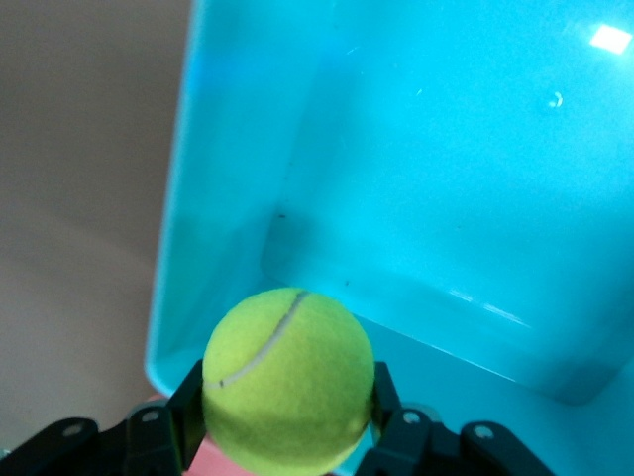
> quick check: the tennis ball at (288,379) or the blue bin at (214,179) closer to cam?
the tennis ball
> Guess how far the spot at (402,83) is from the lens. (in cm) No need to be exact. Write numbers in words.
twenty centimetres
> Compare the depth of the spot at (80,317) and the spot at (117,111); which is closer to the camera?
the spot at (117,111)
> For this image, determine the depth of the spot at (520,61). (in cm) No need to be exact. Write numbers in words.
nineteen centimetres
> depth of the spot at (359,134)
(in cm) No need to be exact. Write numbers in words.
twenty-two centimetres
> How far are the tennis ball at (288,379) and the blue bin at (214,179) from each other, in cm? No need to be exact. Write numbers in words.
nine centimetres
